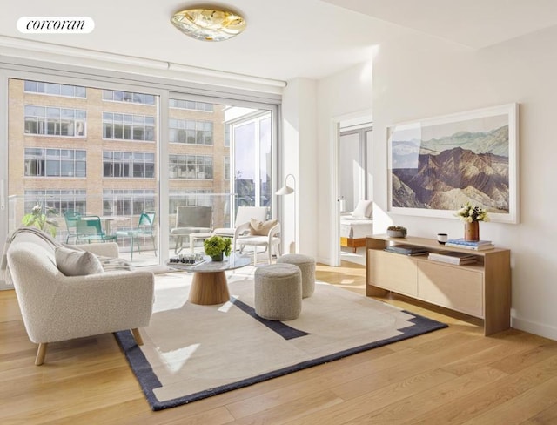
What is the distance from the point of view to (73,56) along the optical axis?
4793 mm

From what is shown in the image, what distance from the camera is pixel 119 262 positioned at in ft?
11.7

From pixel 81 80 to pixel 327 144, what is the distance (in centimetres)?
332

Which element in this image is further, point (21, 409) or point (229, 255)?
point (229, 255)

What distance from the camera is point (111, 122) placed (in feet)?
17.2

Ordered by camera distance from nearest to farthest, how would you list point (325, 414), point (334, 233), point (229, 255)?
1. point (325, 414)
2. point (229, 255)
3. point (334, 233)

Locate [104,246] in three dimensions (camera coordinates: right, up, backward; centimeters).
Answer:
(-173, -34, -404)

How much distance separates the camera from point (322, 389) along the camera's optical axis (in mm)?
2322

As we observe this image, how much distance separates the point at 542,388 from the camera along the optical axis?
233 centimetres

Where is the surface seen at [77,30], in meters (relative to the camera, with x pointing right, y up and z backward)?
(-2.04, 1.85, -4.12)

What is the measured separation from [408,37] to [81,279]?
12.6 feet

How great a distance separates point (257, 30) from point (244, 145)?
92.0 inches

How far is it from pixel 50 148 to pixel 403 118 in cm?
412

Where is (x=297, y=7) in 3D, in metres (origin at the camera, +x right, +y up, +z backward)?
(0.17, 1.84, -3.65)

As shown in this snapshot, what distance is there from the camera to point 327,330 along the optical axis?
324cm

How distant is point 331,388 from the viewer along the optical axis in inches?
91.9

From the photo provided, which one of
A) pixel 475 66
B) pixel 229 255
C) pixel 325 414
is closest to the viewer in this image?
pixel 325 414

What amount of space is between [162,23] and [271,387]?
11.5ft

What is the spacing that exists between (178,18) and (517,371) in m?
3.90

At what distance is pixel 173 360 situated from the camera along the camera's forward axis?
8.80ft

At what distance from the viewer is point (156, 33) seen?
4.29 m

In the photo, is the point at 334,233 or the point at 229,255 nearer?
the point at 229,255

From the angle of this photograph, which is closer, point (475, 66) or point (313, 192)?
point (475, 66)
